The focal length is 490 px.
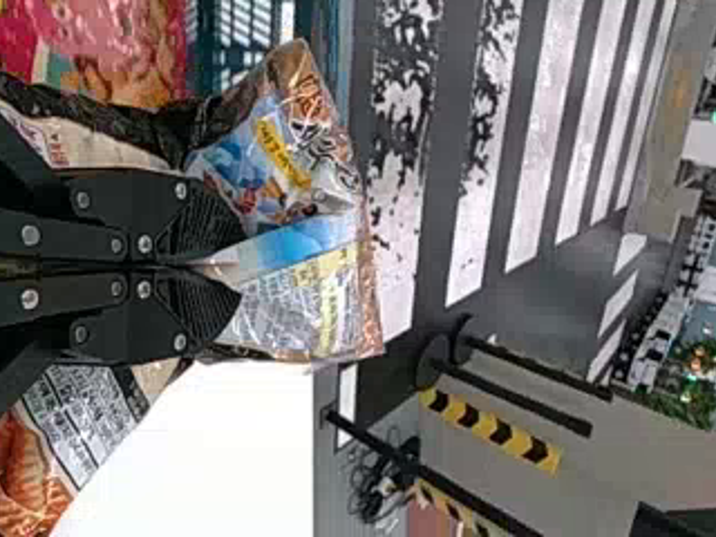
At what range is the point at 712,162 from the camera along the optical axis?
6943mm

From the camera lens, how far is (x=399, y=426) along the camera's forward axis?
2630mm

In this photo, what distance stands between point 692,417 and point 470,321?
835.7 cm

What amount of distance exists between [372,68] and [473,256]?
1.361m

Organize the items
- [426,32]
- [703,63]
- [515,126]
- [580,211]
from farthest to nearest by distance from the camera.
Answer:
[703,63] > [580,211] > [515,126] > [426,32]

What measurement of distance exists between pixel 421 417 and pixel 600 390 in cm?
97.5

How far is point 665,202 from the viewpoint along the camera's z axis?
5860 millimetres

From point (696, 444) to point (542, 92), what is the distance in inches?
83.33

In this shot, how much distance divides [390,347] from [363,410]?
320 mm

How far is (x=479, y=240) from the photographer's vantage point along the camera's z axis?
2.742 metres

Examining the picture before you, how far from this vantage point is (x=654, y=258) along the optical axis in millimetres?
8693

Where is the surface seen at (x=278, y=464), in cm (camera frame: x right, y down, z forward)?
(-11.3, 28.3, 70.9)

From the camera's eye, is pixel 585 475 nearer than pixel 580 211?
Yes

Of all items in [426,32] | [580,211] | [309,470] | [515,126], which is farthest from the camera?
[580,211]

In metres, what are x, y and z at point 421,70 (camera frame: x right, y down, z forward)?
(0.256, -0.789, 1.910)

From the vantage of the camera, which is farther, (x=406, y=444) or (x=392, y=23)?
(x=406, y=444)

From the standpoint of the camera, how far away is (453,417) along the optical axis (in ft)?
8.480

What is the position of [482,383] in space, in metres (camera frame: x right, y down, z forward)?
(0.631, 0.584, 2.420)

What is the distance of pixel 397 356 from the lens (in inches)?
94.74

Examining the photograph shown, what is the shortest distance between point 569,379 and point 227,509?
7.547 ft

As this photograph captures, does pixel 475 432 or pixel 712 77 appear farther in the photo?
pixel 712 77

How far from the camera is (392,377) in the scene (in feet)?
7.953

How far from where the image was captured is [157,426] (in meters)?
0.536
